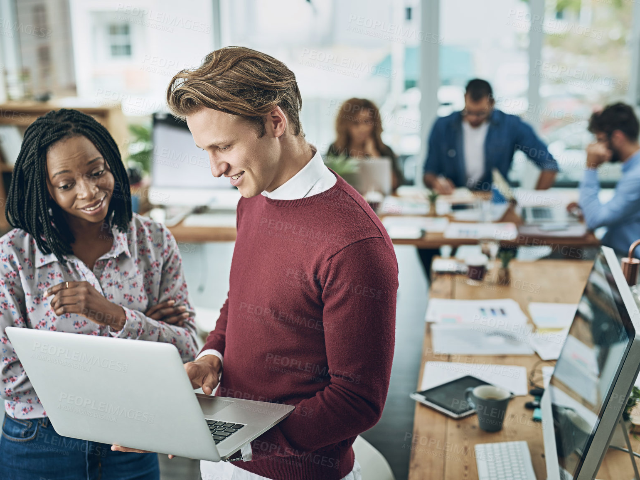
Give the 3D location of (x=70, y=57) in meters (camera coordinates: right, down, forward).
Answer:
(-2.62, -1.92, 6.46)

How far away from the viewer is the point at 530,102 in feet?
19.5

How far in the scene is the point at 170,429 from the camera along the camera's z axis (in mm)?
1075

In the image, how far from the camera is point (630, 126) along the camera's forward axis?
342 cm

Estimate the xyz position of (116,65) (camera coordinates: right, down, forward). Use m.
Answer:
(-2.15, -1.84, 6.49)

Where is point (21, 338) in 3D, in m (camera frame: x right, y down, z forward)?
(-0.54, 0.18, 1.12)

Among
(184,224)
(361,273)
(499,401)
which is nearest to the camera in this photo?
(361,273)

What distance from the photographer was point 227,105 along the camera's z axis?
1059 millimetres

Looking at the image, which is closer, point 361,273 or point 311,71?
point 361,273

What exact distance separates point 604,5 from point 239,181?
565cm

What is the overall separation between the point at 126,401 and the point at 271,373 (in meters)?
0.29

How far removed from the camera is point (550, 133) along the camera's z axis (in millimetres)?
6020

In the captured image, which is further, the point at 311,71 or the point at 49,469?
the point at 311,71

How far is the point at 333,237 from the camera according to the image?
1088 millimetres

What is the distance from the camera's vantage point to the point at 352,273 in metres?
1.05

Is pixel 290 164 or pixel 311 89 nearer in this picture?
pixel 290 164

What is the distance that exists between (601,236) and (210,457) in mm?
3283

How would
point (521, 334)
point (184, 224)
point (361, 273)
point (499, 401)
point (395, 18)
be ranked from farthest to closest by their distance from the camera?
point (395, 18), point (184, 224), point (521, 334), point (499, 401), point (361, 273)

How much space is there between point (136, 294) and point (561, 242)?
8.14 feet

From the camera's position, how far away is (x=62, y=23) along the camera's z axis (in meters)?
6.34

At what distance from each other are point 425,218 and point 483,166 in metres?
0.76

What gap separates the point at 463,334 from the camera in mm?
2268

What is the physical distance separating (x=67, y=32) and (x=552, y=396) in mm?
6363
